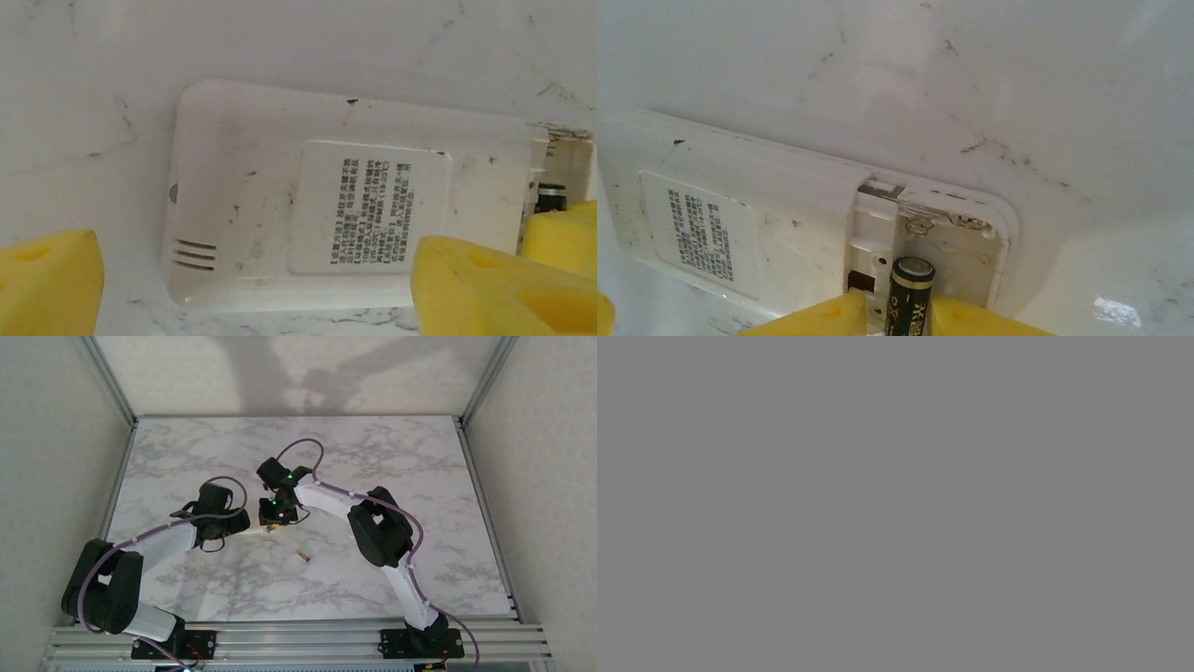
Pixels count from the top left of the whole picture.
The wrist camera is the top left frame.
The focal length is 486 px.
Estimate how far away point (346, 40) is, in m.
0.132
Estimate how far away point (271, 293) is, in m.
0.112
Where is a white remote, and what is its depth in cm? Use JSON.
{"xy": [267, 183], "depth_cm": 10.8}
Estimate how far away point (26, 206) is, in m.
0.111
